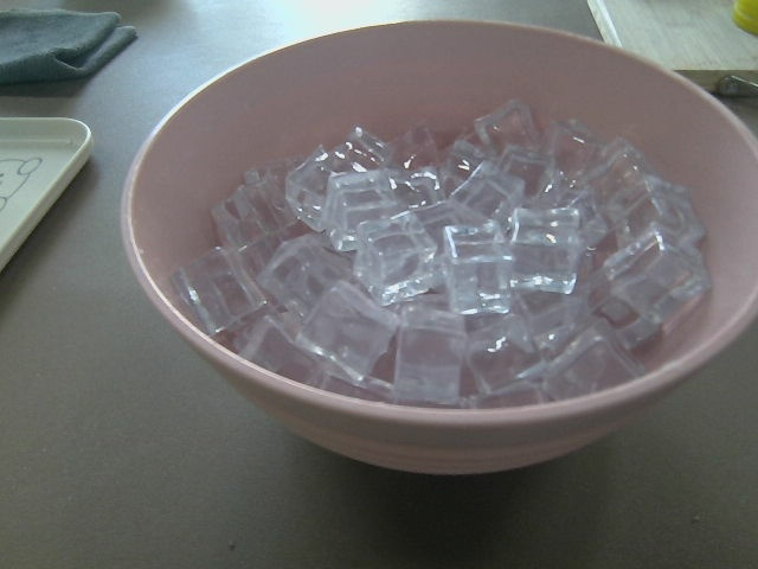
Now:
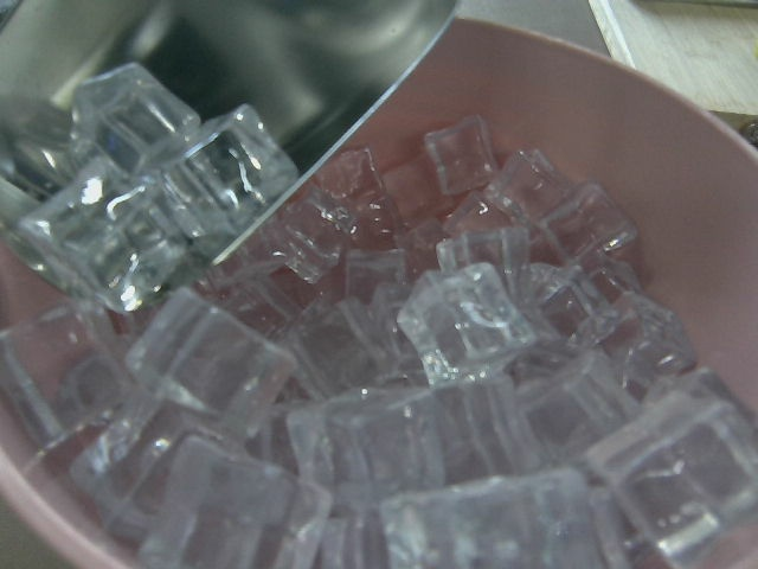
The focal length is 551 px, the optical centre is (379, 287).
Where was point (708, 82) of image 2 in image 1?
[686, 46]
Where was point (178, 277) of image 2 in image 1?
moved
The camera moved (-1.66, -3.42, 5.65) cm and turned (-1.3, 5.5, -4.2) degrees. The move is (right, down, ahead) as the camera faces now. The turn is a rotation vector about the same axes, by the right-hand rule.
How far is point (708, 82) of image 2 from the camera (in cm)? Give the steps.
In image 1: (686, 46)
Lens distortion: small
Corrected for the turn = (686, 46) rotated by (1.3, -5.5, 4.2) degrees = (639, 63)
Disparity in x = 639 - 708 = -69 px
Pixels from centre = 639 - 379 = 260 px
Depth = (focal length * move right - pixels from centre * move ahead) / disparity = (551 * (-1.66) - 260 * 5.65) / (-69) = (-914.66 - 1469) / (-69) = -2383.66 / (-69) = 34.5 cm
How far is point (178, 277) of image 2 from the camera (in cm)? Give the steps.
In image 1: it moved, so can't triangulate
Estimated depth ~ 14.5 cm
